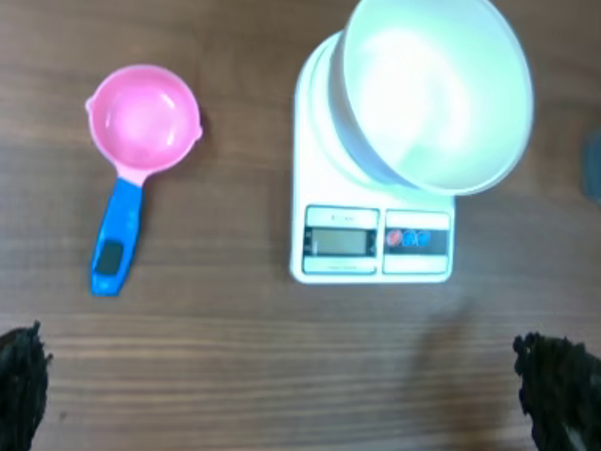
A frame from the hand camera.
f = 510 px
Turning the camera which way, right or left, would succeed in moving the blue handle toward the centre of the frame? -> left
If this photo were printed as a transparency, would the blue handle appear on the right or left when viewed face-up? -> left
